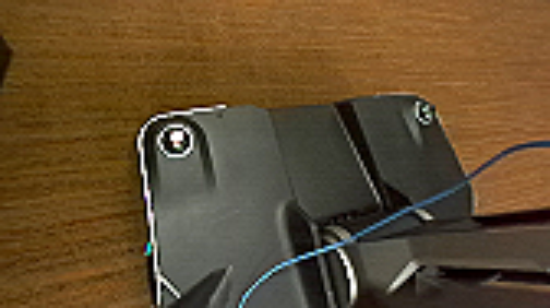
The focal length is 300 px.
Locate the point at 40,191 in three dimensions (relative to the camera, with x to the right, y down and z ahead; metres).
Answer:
(-0.510, 0.082, 0.647)

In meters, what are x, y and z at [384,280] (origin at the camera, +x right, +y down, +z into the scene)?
(0.132, 0.152, 0.357)

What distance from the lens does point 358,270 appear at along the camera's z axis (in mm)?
378

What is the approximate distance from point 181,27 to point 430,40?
2.843 ft

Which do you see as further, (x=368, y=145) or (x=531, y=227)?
(x=368, y=145)

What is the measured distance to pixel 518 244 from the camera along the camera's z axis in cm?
23.4

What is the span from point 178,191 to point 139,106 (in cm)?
36.9

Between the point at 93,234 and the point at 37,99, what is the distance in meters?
0.346

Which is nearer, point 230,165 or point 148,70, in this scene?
point 230,165

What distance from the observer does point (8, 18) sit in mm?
695

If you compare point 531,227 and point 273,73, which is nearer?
point 531,227

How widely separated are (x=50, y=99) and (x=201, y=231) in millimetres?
555

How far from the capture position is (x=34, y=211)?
63.7 centimetres

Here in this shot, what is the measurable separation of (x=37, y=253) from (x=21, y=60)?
453 mm

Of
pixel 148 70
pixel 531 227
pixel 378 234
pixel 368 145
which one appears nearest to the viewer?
pixel 531 227

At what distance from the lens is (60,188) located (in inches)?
25.96

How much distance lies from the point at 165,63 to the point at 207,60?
116mm

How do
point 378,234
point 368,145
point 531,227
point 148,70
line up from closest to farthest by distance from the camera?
point 531,227 → point 378,234 → point 368,145 → point 148,70

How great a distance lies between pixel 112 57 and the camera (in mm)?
773

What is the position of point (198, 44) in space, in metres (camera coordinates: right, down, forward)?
(-0.222, -0.319, 0.860)

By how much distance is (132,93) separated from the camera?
757 mm

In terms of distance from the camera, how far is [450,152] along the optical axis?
2.185 feet

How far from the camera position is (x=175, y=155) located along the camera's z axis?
18.02 inches
